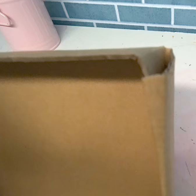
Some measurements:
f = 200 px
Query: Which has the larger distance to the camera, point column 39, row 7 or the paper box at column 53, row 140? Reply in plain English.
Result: Probably point column 39, row 7.
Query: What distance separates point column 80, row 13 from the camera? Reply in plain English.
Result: Approximately 20.4 in.
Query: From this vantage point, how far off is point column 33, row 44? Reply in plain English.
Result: Somewhere near 17.8 in.
